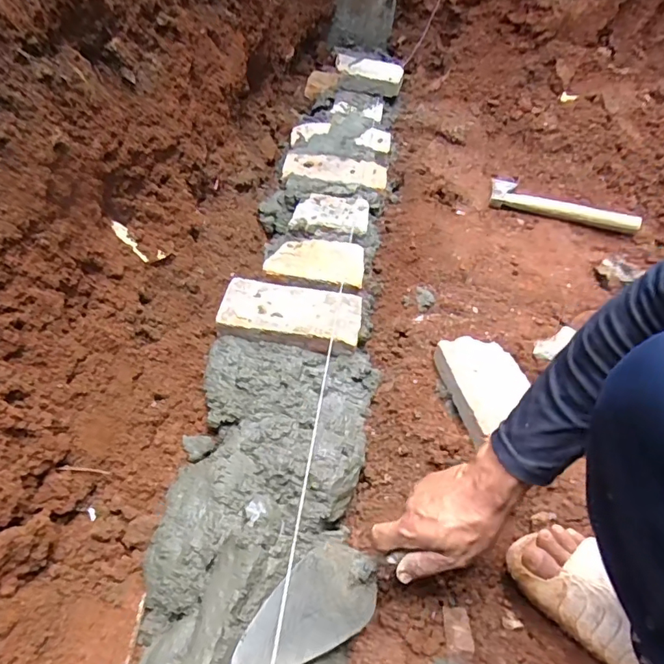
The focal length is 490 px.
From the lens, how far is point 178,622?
56.1 centimetres

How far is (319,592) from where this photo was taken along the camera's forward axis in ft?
1.71

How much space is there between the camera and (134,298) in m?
0.69

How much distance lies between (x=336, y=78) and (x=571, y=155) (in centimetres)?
63.7

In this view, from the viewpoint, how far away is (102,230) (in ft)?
2.21

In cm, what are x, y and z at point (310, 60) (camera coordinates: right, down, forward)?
(-6.3, -78.1, 142.5)

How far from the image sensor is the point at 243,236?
0.91 m

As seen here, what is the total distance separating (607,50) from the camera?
4.291ft

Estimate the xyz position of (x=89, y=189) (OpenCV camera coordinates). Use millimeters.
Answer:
(-313, -184, 638)

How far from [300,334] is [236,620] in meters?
0.39

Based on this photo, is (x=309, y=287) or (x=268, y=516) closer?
(x=268, y=516)

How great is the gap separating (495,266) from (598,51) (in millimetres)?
782

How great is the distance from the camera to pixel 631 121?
4.198 feet

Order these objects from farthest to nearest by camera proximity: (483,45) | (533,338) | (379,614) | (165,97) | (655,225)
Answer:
(483,45)
(655,225)
(533,338)
(165,97)
(379,614)

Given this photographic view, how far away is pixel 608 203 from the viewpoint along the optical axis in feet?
3.81

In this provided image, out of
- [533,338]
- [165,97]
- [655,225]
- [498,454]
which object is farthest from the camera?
[655,225]

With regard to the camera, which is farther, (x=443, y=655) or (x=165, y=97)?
(x=165, y=97)

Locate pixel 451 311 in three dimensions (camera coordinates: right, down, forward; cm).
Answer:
(22.0, -3.8, 90.9)

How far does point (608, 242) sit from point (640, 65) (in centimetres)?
63.9

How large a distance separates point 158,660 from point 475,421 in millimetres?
461

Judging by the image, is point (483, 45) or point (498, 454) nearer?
point (498, 454)

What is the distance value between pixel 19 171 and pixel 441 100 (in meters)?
1.10

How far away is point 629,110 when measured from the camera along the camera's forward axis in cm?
130.2
